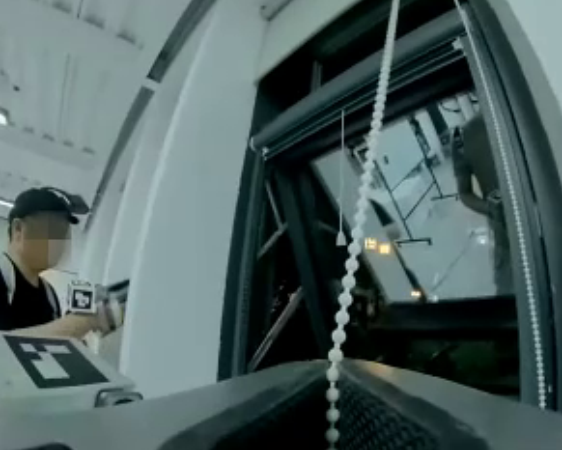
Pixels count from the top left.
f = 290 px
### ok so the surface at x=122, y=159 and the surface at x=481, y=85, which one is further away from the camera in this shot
the surface at x=122, y=159

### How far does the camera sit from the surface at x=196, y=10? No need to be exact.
1371 millimeters

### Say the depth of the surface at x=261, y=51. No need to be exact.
1104 millimeters

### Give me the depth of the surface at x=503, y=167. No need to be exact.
347 millimeters

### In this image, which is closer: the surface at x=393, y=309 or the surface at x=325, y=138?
the surface at x=325, y=138

